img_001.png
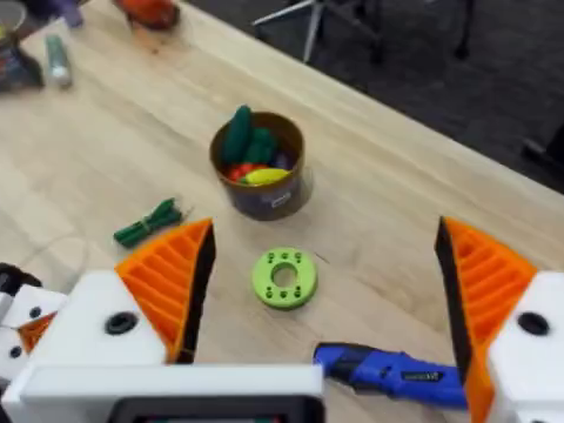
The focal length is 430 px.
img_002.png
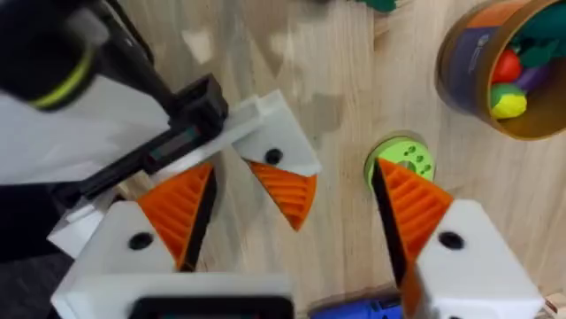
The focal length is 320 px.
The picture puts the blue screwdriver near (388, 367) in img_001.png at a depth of 50.3 cm.
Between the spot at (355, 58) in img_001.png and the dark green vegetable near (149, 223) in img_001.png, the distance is 184.1 cm.
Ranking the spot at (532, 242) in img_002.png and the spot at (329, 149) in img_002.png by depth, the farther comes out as the spot at (532, 242) in img_002.png.
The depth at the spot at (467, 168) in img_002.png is 45.8 cm.
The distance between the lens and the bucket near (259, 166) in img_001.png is 65.4 cm.
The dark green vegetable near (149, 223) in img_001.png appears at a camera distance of 66.1 cm.
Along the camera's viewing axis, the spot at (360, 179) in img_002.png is 43.6 cm out.
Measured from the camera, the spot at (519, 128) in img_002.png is 34.8 cm away.
